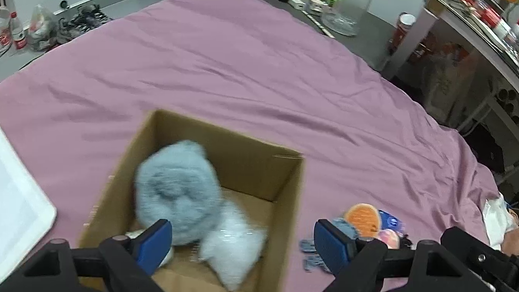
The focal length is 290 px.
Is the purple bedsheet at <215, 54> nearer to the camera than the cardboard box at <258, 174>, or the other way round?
cardboard box
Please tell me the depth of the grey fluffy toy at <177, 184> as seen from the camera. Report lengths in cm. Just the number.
23.8
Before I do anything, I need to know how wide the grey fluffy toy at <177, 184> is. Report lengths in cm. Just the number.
7.8
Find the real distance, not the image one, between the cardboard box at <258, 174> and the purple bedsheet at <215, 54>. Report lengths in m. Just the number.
0.277
